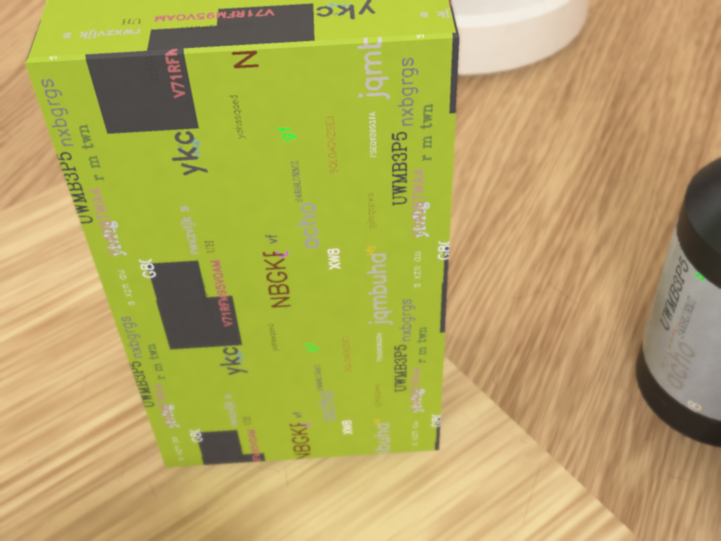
> Give the depth of the box near x=264, y=212 relative to the camera. (Unit: centimeters) Roughly is fine. Reply in plain English.
Estimated at 24 cm.
> Which is closer to where the photo was taken from, the point at x=665, y=365 or the point at x=432, y=170? Reply in plain English.
The closer one is the point at x=432, y=170.
> What's the z-distance of the point at x=458, y=181 from the camera (centimeters)? Roughly is fine. Reply in plain English.
Maybe 42 cm.
> Guess how far the point at x=232, y=255 is from the lens. (Unit: centimeters) Roughly is fine. Reply in plain English.
25 cm, roughly.
